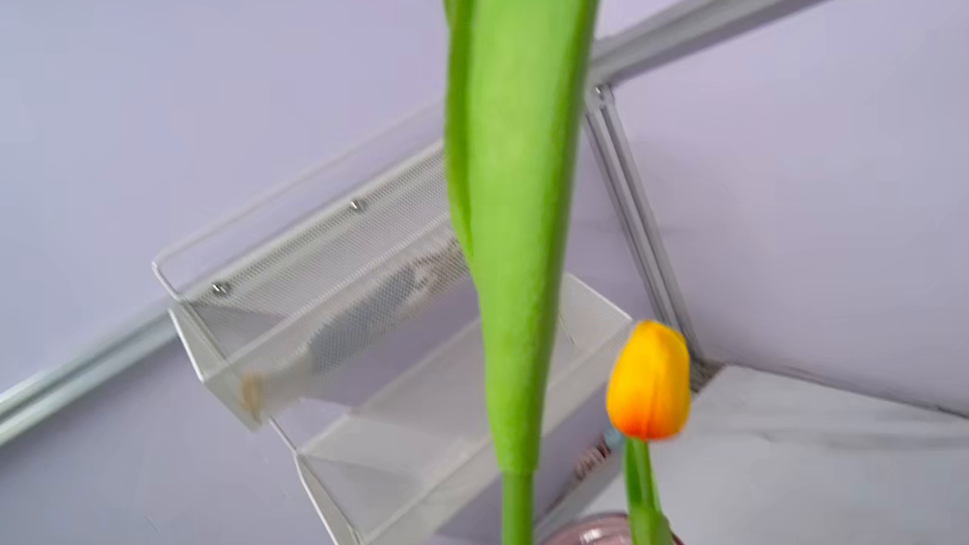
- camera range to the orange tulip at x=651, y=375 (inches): 8.0
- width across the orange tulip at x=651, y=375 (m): 0.030
